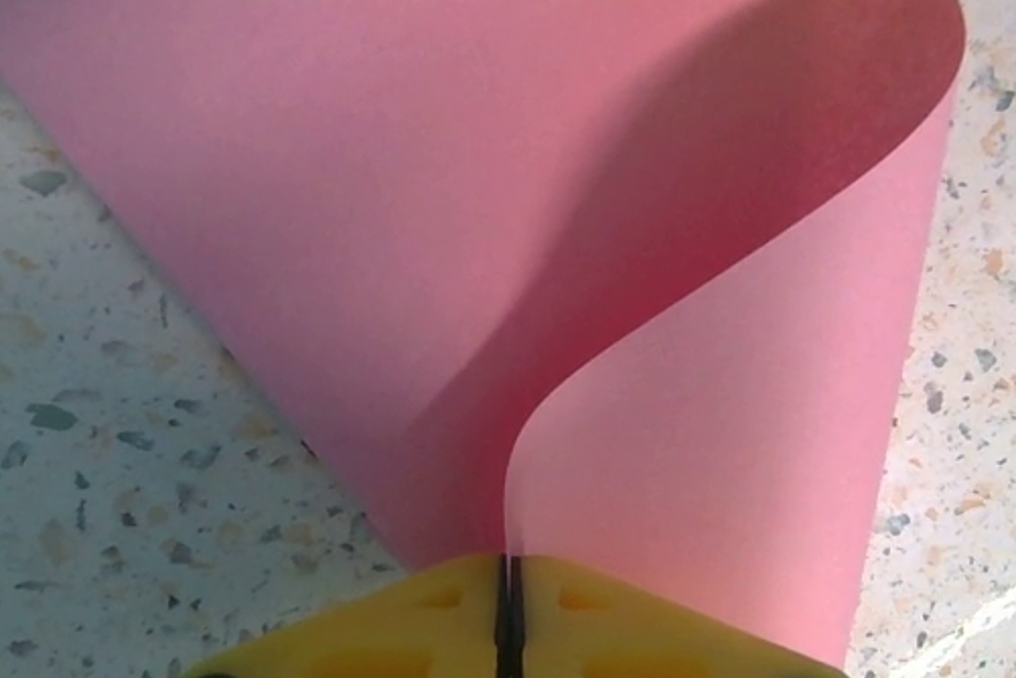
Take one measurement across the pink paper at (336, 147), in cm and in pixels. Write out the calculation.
Actual size ~ 11.3 cm
Endpoints: (8, 83), (921, 262)
Apparent size = sqrt((921 - 8)**2 + (262 - 83)**2) = 930 px
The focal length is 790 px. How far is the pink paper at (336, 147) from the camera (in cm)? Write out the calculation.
Depth = focal length * actual size / apparent size = 790 * 11.3 / 930 = 9.6 cm
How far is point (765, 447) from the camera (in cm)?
9.9
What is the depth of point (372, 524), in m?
0.10
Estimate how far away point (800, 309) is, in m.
0.10
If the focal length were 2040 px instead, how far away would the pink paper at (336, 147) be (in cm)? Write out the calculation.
Depth = focal length * actual size / apparent size = 2040 * 11.3 / 930 = 24.8 cm
